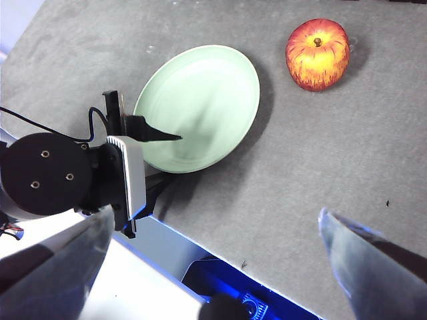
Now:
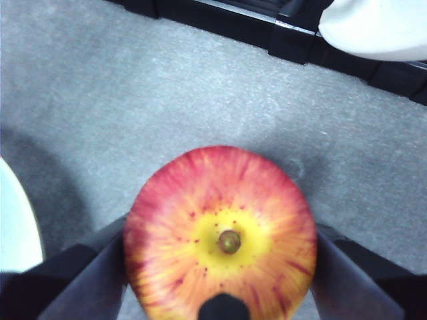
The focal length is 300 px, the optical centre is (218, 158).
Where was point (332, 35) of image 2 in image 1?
out of view
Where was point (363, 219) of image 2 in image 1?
[385, 53]
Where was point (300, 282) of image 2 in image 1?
[338, 45]
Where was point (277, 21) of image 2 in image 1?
out of view
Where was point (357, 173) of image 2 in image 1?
[384, 37]
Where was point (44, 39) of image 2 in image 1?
[240, 15]
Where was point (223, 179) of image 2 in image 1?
[316, 24]
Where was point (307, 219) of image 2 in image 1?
[341, 31]
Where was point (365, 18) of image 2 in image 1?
out of view
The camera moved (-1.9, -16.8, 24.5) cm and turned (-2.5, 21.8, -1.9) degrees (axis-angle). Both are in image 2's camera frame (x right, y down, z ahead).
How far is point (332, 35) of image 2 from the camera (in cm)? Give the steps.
In image 1: out of view, so can't triangulate
Depth ~ 14.6 cm
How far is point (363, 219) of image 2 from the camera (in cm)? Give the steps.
In image 1: (385, 53)
Lens distortion: small
With the camera's turn undone = (385, 53) rotated by (2.5, -21.8, 1.9) degrees = (261, 55)
Disparity in y = 55 - 219 = -164 px
Pixels from centre = 55 - 158 = -103 px
Depth = (focal length * move down - pixels from centre * move ahead) / disparity = (300 * (-16.8) - (-103) * 24.5) / (-164) = (-5040 - (-2523.5)) / (-164) = -2516.5 / (-164) = 15.3 cm
